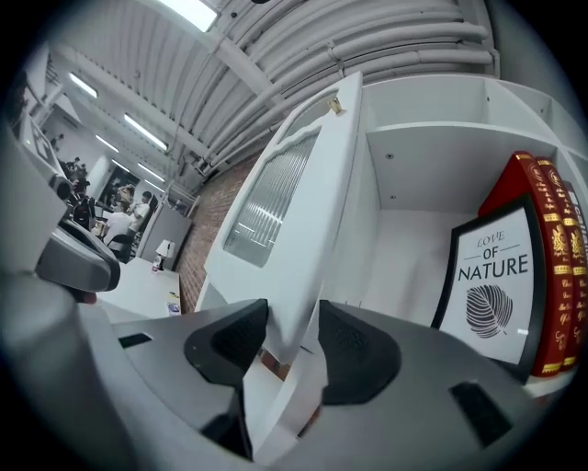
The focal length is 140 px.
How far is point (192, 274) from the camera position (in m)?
1.16

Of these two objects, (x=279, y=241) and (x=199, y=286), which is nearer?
(x=279, y=241)

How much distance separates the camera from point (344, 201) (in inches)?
4.72

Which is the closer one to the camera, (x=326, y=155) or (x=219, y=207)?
(x=326, y=155)

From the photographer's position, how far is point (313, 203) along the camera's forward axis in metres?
0.12

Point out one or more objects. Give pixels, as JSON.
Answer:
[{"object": "door", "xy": [294, 201]}]

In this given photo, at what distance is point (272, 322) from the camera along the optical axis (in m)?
0.10

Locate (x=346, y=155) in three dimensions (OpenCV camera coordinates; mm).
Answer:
(53, -79, 126)

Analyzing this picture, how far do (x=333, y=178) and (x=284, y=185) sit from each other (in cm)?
9.1

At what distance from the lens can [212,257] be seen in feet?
0.86

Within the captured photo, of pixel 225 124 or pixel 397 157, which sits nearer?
pixel 397 157

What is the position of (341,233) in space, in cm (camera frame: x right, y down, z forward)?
(4.1, 0.0, 11.9)

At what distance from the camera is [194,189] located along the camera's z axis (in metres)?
3.44

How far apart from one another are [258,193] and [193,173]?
3.68 meters

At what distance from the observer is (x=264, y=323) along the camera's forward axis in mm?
94

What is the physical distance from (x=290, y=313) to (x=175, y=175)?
509.7 centimetres

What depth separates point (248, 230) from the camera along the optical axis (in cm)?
20.8

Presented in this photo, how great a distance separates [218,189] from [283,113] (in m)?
1.38
